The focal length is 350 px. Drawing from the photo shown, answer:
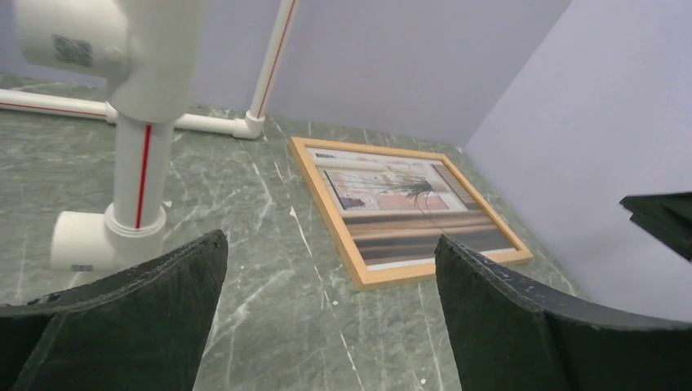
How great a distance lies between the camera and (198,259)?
0.391ft

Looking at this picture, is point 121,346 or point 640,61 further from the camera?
point 640,61

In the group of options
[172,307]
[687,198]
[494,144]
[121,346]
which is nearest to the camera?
[121,346]

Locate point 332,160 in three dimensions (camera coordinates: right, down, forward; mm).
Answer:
(-24, -74, 694)

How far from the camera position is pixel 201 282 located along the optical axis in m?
0.12

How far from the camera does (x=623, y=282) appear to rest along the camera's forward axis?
0.72 metres

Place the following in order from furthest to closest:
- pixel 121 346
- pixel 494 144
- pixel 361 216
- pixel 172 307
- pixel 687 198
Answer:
pixel 494 144 > pixel 361 216 > pixel 687 198 > pixel 172 307 > pixel 121 346

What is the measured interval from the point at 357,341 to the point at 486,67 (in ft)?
2.49

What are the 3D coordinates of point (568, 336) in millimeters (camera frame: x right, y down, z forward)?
(39, 24, 60)

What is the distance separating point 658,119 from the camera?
684mm

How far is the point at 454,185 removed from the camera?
828 millimetres

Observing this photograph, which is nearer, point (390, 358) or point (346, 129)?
point (390, 358)

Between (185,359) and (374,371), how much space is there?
0.35m

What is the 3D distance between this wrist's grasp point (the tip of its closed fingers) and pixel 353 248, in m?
0.38

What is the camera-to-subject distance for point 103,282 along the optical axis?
0.09 meters

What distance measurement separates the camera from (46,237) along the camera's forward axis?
14.59 inches

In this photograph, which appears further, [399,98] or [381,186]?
[399,98]

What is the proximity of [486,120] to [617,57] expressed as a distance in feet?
1.08

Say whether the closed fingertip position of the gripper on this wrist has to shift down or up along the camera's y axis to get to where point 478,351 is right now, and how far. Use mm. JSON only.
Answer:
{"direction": "down", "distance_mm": 27}

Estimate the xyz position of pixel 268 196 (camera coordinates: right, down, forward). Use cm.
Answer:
(-12.1, -0.2, 55.6)

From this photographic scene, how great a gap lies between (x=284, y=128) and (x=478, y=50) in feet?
1.65

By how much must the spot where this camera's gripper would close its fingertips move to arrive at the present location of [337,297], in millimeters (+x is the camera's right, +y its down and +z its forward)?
(-4, 115, 318)

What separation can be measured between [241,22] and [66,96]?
0.30 metres

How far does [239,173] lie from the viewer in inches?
22.41

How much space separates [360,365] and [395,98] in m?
0.63

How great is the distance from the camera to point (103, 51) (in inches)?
5.30

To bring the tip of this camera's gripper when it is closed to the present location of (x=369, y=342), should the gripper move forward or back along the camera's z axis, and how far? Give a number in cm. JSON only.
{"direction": "forward", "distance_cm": 28.6}
